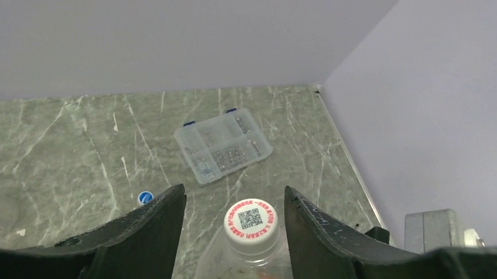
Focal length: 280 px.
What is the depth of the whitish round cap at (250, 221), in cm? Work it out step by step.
True size ≈ 3.0 cm
Endpoints: (243, 200), (261, 254)
Apparent size = √((261 - 243)² + (254 - 200)²) = 57 px
Distance = focal length · true size / apparent size = 280 · 3.0 / 57 = 14.7 cm
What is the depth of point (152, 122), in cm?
64.8
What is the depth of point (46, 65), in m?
0.52
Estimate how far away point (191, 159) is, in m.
0.61
